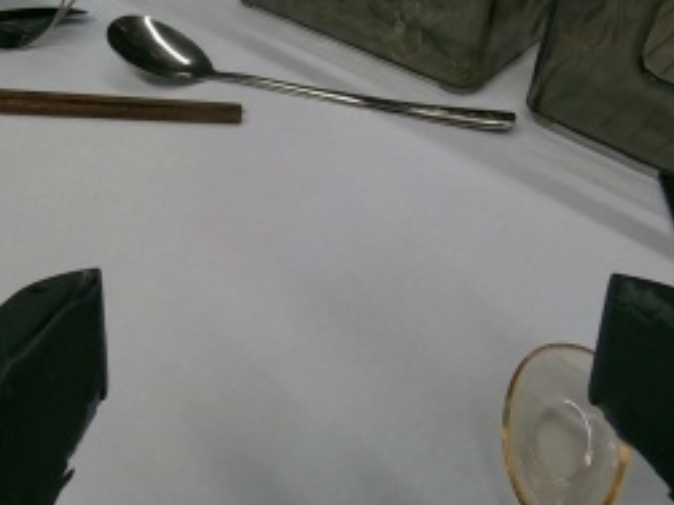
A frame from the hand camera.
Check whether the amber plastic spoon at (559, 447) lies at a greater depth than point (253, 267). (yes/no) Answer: No.
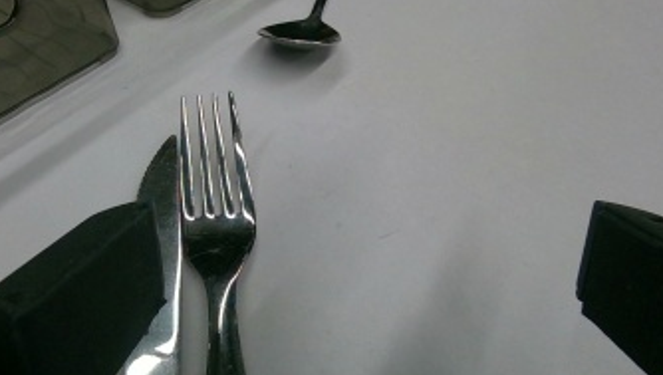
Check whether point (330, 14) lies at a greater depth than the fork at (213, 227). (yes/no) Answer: Yes.
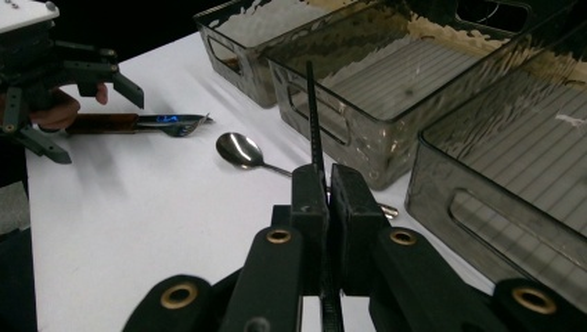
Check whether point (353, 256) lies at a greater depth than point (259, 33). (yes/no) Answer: No.
